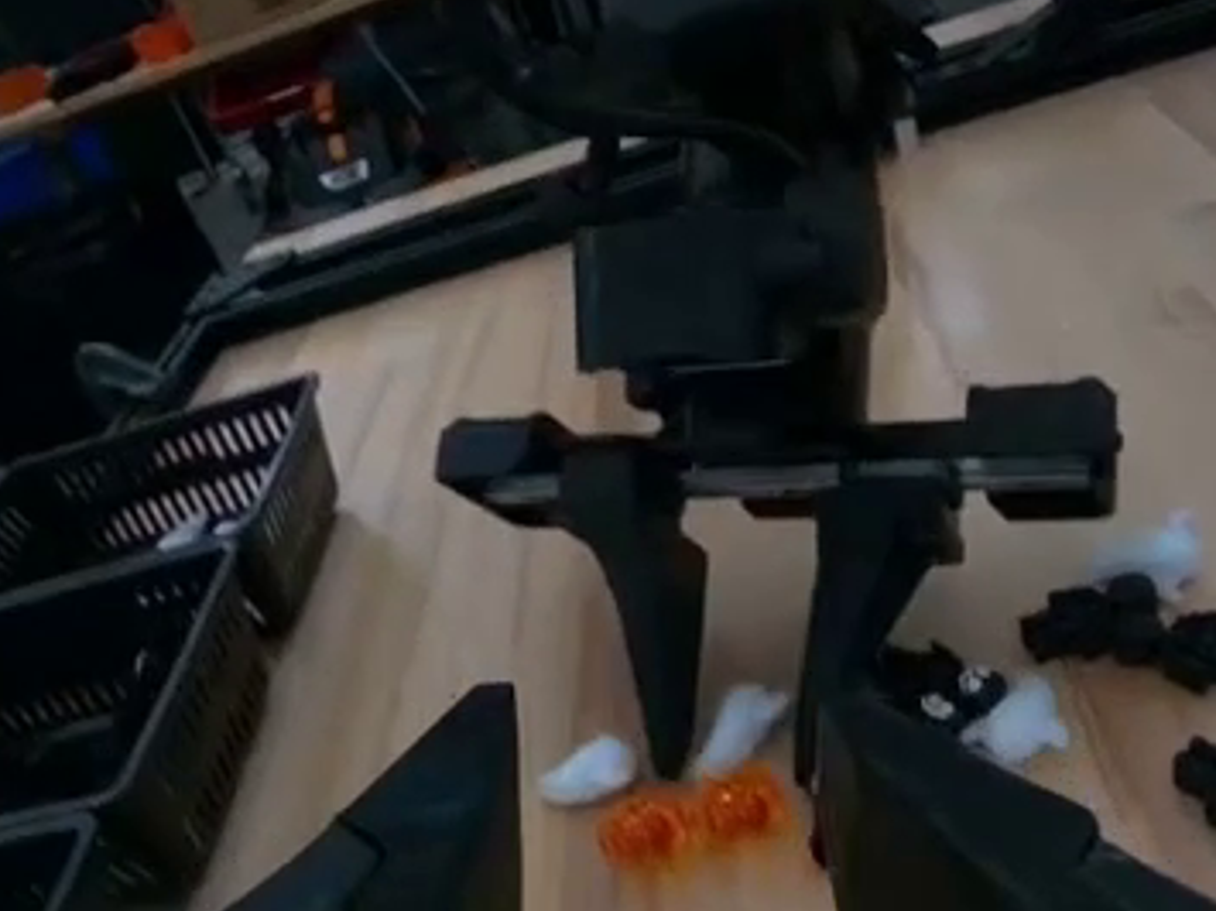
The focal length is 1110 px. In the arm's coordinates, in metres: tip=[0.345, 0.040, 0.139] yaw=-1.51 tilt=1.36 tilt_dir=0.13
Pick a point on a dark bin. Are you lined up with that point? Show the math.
Dark bin: at (8, 885)
Spot straight below the gripper: below the picture
Gap right in the picture ~ -0.205 m
Gap up in the picture ~ 0.109 m
Picture right, in the arm's axes = (cos(yaw), sin(yaw)) = (cos(-1.51), sin(-1.51)) = (0.061, -0.998)
Picture up, in the arm's axes = (-sin(yaw), cos(yaw)) = (0.998, 0.061)
Move = gap right * picture right + gap up * picture up = -0.205 * (0.061, -0.998) + 0.109 * (0.998, 0.061) = (0.096, 0.211) m
Target = tip + move = (0.345, 0.040) + (0.096, 0.211) = (0.441, 0.251) m
Length of the move = sqrt(0.096**2 + 0.211**2) = 0.232 m
Lined up (within 0.02 m)? 0.232 >= 0.02, so no
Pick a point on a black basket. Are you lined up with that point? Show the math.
Black basket: at (214, 467)
Spot straight below the gripper: below the picture
Gap right in the picture ~ -0.220 m
Gap up in the picture ~ 0.331 m
Picture right, in the arm's axes = (cos(yaw), sin(yaw)) = (cos(-1.51), sin(-1.51)) = (0.061, -0.998)
Picture up, in the arm's axes = (-sin(yaw), cos(yaw)) = (0.998, 0.061)
Move = gap right * picture right + gap up * picture up = -0.220 * (0.061, -0.998) + 0.331 * (0.998, 0.061) = (0.317, 0.240) m
Target = tip + move = (0.345, 0.040) + (0.317, 0.240) = (0.662, 0.280) m
Length of the move = sqrt(0.317**2 + 0.240**2) = 0.398 m
Lined up (within 0.02 m)? 0.398 >= 0.02, so no
